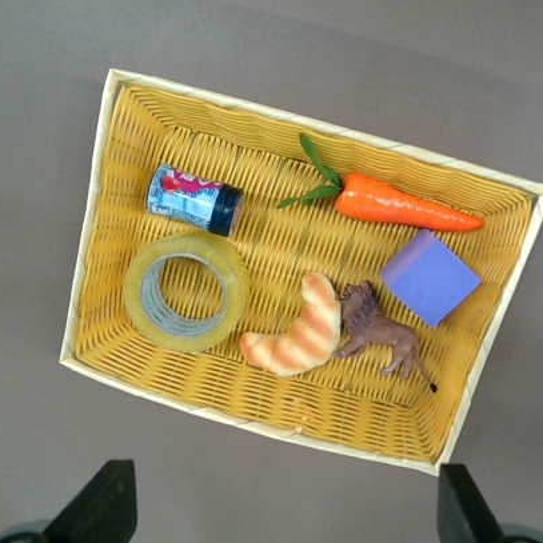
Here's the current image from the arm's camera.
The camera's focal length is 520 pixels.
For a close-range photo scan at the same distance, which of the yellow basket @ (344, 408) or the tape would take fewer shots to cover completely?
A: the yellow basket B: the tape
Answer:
B
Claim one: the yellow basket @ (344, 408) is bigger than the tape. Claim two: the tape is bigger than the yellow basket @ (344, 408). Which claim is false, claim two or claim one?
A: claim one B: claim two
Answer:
B
